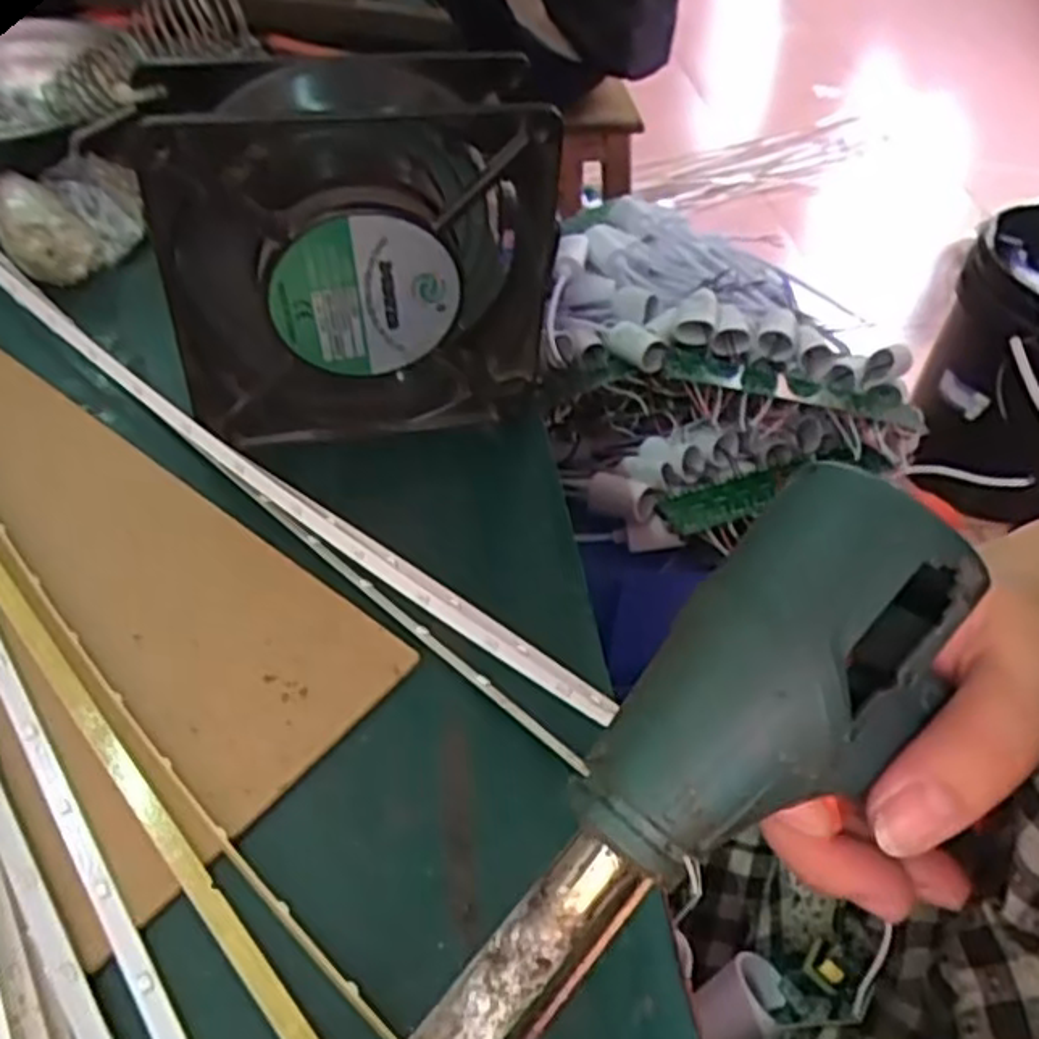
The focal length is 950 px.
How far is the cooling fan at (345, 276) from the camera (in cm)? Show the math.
Edges: (149, 236), (558, 236)
Physical span ≈ 13.3 cm
Span in the image = 558 - 149 = 409 px
Distance from the camera = focal length * physical span / span in the image = 950 * 13.3 / 409 = 30.9 cm
